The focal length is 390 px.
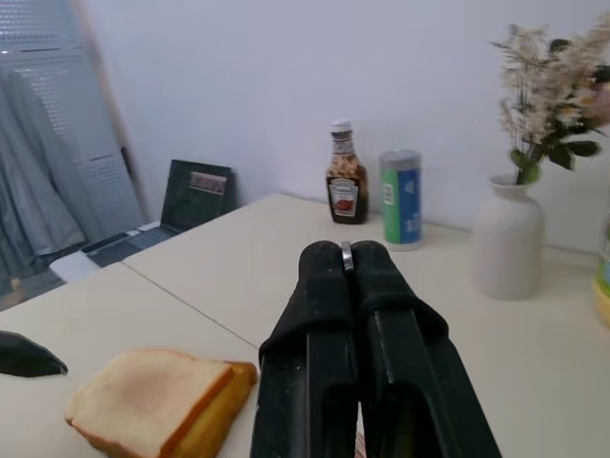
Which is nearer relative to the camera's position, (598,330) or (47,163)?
(598,330)

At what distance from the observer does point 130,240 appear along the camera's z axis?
122.0cm

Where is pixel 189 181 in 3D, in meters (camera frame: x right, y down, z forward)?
(-0.352, -0.144, 1.178)

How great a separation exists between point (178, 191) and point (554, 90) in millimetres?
1066

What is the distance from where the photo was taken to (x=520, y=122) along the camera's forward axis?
407 mm

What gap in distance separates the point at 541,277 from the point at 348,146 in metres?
0.359

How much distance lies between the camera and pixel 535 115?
0.381 meters

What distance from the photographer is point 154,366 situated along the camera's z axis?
1.292 ft

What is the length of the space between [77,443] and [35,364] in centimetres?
15.0

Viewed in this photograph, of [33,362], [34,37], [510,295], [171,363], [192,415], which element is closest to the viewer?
[33,362]

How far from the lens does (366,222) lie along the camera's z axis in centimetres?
72.1

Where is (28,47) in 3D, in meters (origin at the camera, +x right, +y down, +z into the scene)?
(-0.893, -0.584, 1.227)

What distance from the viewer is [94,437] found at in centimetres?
32.7

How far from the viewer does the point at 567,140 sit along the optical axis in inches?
15.54

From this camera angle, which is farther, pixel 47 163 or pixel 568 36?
pixel 47 163

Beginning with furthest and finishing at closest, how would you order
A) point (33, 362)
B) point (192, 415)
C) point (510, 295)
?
point (510, 295) > point (192, 415) > point (33, 362)

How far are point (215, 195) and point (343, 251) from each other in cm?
102.7

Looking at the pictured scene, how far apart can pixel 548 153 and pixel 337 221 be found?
0.385 metres

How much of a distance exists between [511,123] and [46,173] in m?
1.403

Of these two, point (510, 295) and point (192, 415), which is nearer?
point (192, 415)

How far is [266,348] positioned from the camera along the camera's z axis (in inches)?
2.66

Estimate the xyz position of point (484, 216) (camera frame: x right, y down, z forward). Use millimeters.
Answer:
(209, -15, 450)

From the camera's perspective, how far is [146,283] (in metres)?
0.626
